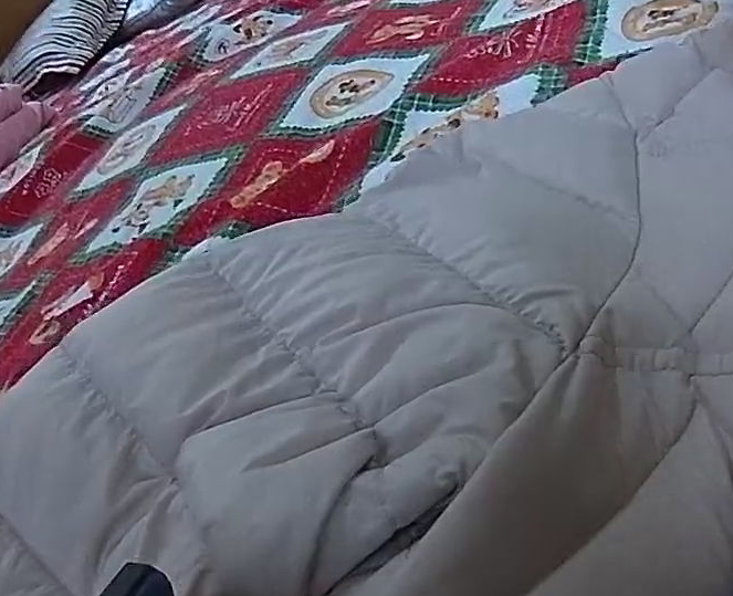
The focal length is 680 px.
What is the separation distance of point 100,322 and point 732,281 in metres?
0.17

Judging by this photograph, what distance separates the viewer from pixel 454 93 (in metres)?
0.34

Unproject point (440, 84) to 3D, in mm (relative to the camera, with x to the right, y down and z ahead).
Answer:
(37, -115, 351)

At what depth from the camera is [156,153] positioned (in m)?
0.45

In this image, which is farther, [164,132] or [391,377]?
[164,132]

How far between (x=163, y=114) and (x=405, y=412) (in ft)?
1.47

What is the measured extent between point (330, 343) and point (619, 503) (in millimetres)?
79

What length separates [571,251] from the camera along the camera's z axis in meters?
0.16

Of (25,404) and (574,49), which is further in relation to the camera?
(574,49)

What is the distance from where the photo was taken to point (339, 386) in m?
0.15

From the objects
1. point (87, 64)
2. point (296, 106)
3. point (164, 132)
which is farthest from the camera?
point (87, 64)

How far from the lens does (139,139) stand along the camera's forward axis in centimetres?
49.3

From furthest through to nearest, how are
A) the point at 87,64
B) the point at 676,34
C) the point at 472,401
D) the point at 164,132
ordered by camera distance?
1. the point at 87,64
2. the point at 164,132
3. the point at 676,34
4. the point at 472,401

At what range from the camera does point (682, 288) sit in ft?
0.47

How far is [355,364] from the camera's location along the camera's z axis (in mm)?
153

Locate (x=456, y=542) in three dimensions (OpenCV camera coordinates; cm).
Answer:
(1.4, 3.9, 10.3)

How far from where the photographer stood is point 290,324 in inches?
6.71

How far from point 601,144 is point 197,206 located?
23.1cm

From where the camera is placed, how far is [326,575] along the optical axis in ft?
0.39

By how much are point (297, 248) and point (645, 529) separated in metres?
0.12

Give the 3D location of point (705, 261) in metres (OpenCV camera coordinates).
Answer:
(0.079, -0.010, 0.146)

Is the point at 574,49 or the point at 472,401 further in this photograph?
the point at 574,49

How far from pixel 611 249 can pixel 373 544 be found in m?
0.09
